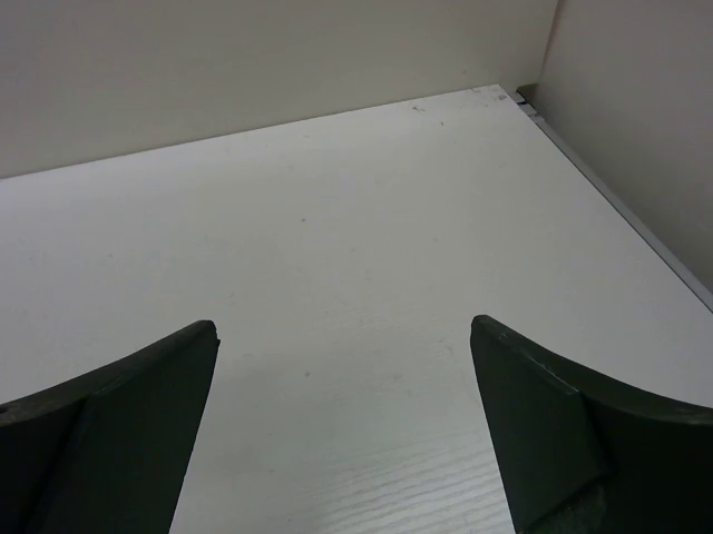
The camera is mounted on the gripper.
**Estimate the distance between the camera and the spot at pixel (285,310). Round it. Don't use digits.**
Thirty-three centimetres

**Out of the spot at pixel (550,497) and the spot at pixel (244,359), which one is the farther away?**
The spot at pixel (244,359)

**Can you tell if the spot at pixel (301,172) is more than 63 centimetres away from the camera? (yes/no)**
No

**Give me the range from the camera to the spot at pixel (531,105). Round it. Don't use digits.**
Fifty-seven centimetres

